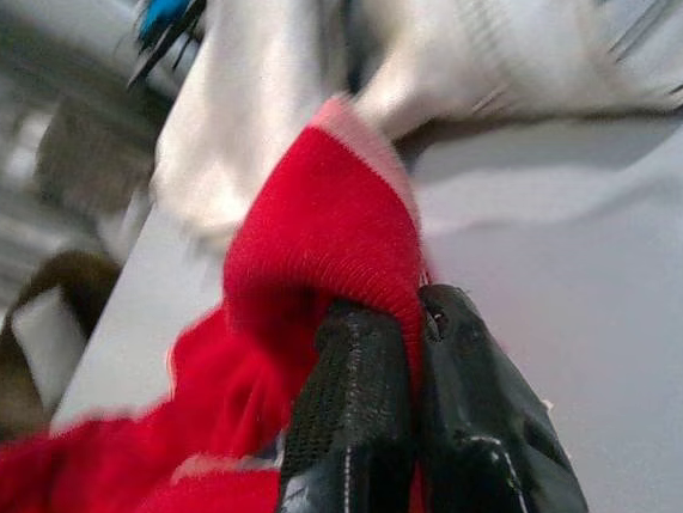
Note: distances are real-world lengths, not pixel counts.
Query: Kindly provide the distance between the point at [480, 386] and the point at [357, 304].
Result: 2.4 centimeters
Query: Identify whichever of the point at [406, 285] and the point at [154, 429] lies farther from the camera.
Options: the point at [154, 429] | the point at [406, 285]
Result: the point at [154, 429]
Query: How do the point at [480, 386] and the point at [334, 236] compare, which is closer to the camera?
Options: the point at [480, 386] | the point at [334, 236]
Result: the point at [480, 386]
Query: The point at [43, 456] nearer to the lens than the point at [357, 304]?
Options: Yes | No
Result: No
